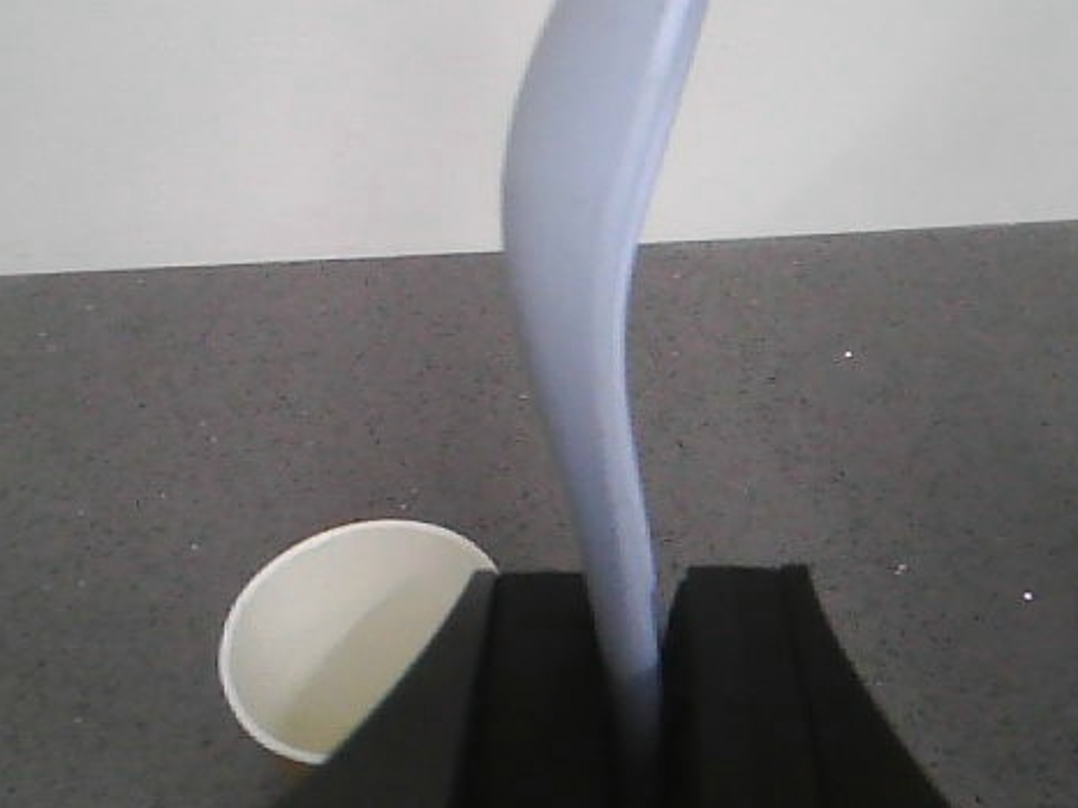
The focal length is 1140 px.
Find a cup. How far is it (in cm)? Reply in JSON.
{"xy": [331, 621], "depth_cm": 40.7}
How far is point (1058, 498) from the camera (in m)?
0.587
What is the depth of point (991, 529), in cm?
56.9
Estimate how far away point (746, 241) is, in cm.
74.7
